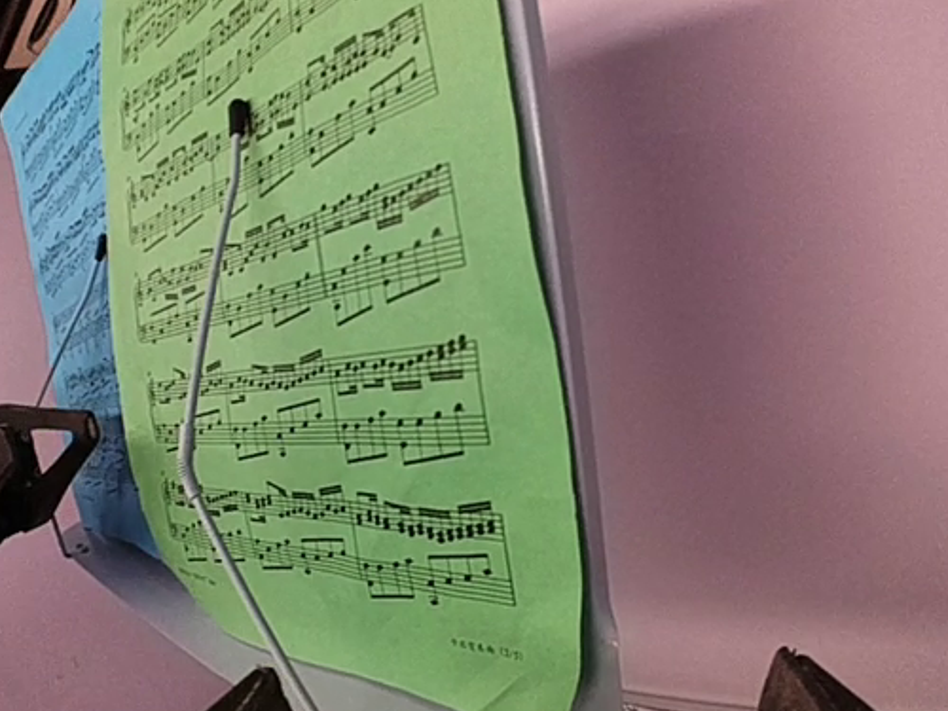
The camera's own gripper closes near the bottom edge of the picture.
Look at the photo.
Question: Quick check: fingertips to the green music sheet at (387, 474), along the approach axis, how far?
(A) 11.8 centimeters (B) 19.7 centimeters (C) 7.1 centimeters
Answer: C

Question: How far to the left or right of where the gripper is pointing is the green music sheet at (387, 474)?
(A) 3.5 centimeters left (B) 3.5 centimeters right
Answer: A

